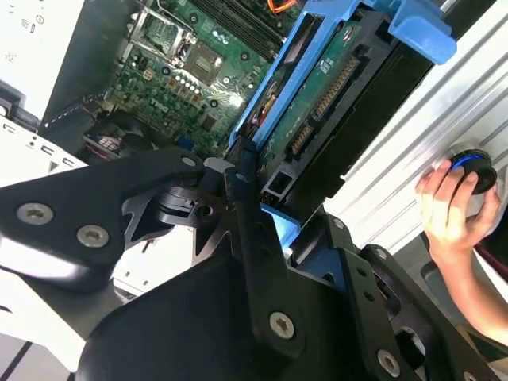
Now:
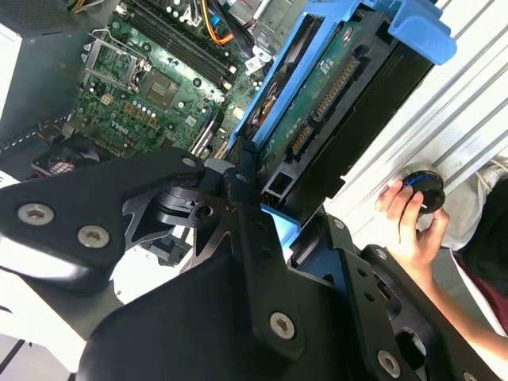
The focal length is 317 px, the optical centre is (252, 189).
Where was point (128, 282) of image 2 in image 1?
[156, 270]
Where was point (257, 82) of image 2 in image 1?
hidden
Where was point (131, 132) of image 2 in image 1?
[171, 111]
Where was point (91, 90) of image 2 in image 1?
[133, 64]
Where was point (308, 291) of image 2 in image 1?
on the gripper
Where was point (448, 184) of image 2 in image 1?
[496, 163]
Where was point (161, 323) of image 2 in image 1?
on the gripper
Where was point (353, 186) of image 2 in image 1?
[396, 167]
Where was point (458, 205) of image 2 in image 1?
hidden
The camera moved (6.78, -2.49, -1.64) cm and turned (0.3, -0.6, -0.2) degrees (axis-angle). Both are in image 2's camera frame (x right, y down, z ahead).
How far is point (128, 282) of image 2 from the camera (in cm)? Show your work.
In image 1: (156, 270)
Lens distortion: small
Corrected for the turn = (156, 270) rotated by (-0.3, 0.6, 0.2) degrees = (159, 271)
Parallax in x = 159 − 128 = 31 px
Pixels from centre = 159 − 252 = -93 px
Depth = (focal length × move right − pixels from centre × move ahead) ÷ parallax = (317 × 6.78 − (-93) × (-1.64)) ÷ 31 = (2149.26 − 152.52) ÷ 31 = 1996.74 ÷ 31 = 64.4 cm
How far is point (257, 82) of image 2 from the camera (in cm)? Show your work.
In image 1: hidden, so can't triangulate
Depth by eye ≈ 40.7 cm
